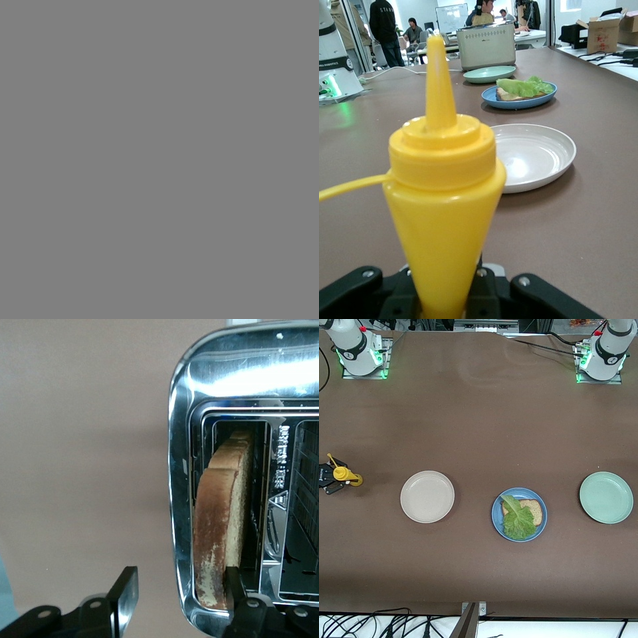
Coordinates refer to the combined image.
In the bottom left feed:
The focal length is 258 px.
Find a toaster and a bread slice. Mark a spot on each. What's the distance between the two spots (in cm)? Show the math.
Toaster: pixel (282, 485), depth ≈ 17.2 cm
Bread slice: pixel (222, 525), depth ≈ 13.4 cm
Offset in the image plane ≈ 4.8 cm
Depth offset = 17.2 − 13.4 = 3.8 cm
Total distance = √(offset in the image plane² + depth offset²) = √(4.8² + 3.8²) = 6.1 cm
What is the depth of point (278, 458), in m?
0.165
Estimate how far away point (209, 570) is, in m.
0.141
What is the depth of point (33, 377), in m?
0.352
